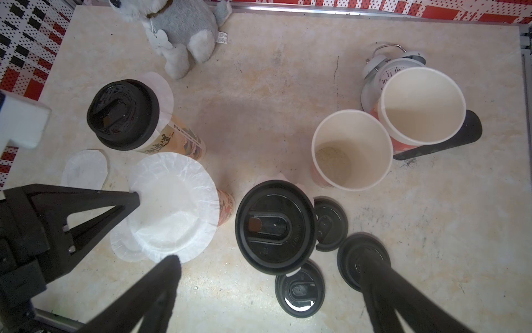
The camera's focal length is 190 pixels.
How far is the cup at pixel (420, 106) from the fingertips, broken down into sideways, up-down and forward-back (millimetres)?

Right by 194 millimetres, then up by 42 millimetres, then forward by 184 millimetres.

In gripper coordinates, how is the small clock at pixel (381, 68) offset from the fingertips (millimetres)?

Right by 210 millimetres, then up by 81 millimetres, then forward by 326 millimetres.

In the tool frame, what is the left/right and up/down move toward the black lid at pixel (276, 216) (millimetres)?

Right by 7 millimetres, then down by 42 millimetres.

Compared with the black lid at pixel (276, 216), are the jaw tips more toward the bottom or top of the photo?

Bottom.

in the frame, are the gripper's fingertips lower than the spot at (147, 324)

No.

